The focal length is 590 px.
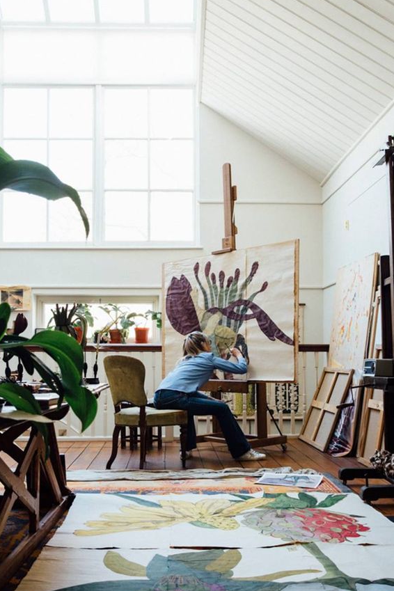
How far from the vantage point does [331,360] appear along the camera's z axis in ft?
17.7

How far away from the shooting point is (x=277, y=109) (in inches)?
236

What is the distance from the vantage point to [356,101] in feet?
16.0

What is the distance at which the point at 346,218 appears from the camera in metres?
5.90

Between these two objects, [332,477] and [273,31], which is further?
[273,31]

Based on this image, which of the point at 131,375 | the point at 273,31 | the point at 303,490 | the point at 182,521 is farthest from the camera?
the point at 273,31

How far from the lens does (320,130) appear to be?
19.0 feet

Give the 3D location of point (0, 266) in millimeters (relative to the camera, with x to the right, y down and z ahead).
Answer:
(-2313, -343, 6856)

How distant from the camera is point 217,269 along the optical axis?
16.2 feet

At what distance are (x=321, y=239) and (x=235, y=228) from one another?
7.95ft

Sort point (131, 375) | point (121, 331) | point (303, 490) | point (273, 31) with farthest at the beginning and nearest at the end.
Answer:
1. point (121, 331)
2. point (273, 31)
3. point (131, 375)
4. point (303, 490)

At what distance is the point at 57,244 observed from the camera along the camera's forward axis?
7004 mm

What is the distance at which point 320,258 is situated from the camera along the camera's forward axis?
6.99 meters

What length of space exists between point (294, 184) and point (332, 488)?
453 cm

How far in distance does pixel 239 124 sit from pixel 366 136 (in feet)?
7.29

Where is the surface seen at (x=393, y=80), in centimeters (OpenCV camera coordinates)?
(137, -150, 425)

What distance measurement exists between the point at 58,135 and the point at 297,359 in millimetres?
4533

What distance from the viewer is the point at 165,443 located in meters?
5.19

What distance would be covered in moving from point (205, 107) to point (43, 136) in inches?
79.5

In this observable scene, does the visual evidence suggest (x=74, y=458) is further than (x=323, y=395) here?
No

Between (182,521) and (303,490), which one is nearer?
(182,521)

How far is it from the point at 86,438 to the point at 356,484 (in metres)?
2.76

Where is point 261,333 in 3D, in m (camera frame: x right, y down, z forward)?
(0.50, 0.29, 4.59)
